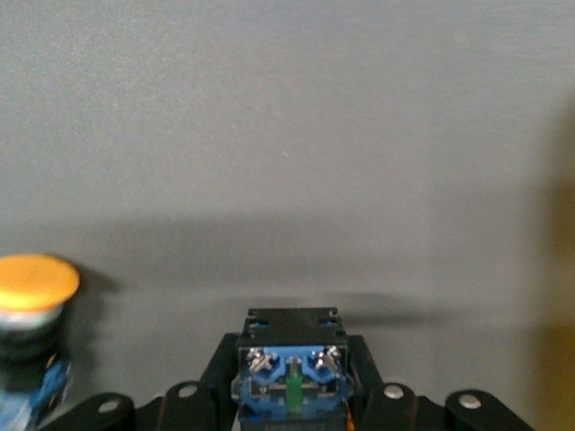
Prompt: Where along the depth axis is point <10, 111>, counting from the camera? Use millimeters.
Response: roughly 195 millimeters

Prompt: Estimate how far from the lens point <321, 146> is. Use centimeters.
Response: roughly 17.4 centimeters

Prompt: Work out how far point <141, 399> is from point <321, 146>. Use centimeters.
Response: roughly 15.5 centimeters

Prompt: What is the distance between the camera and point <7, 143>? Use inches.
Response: roughly 7.8 inches

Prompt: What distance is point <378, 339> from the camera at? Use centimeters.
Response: roughly 18.7 centimeters

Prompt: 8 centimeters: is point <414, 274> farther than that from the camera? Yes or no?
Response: yes

